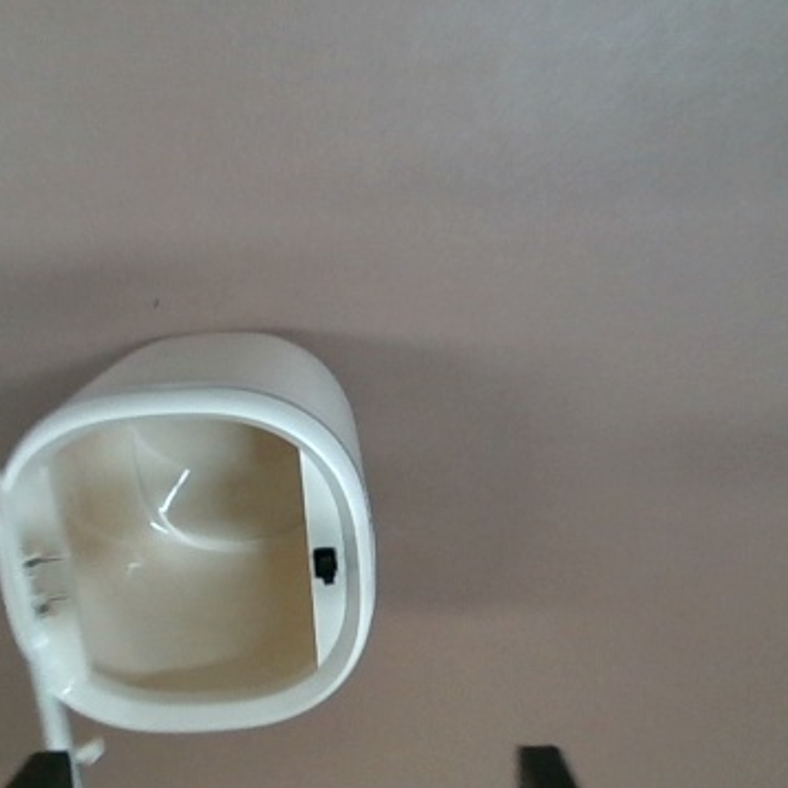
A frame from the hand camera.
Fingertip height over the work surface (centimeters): 26.1
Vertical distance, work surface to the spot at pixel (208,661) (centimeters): 10.5
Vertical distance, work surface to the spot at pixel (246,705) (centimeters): 13.4
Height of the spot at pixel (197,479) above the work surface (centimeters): 2.9
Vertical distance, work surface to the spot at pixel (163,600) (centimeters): 7.2
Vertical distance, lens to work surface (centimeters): 38.7
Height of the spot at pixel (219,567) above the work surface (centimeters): 4.7
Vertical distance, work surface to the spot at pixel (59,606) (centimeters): 13.2
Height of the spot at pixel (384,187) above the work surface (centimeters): 0.0
